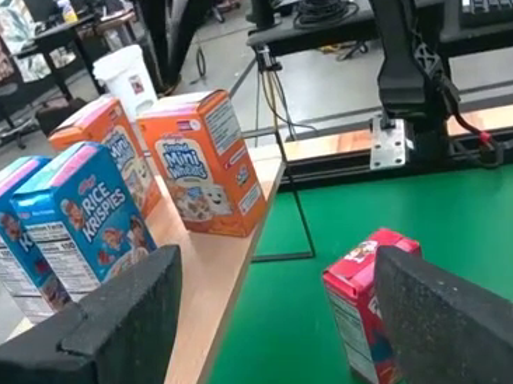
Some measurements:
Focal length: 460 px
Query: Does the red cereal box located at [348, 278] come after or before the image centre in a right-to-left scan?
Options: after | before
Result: before
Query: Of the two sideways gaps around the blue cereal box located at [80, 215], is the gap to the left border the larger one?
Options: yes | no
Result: no
